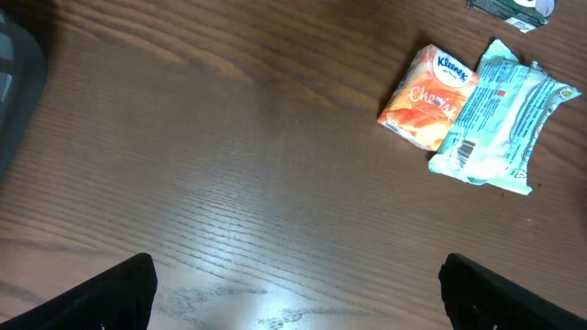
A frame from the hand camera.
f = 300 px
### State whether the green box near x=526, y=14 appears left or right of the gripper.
right

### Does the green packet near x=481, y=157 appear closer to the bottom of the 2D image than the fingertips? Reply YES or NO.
NO

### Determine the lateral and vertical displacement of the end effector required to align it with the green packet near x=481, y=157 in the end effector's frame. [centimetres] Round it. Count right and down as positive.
(+16, +3)

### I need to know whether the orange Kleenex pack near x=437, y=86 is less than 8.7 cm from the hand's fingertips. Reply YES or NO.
NO

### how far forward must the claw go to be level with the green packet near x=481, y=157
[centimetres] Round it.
16

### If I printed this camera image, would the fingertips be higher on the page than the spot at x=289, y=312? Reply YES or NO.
YES

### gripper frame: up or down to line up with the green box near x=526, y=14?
up

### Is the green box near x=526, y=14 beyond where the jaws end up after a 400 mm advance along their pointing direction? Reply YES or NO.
NO

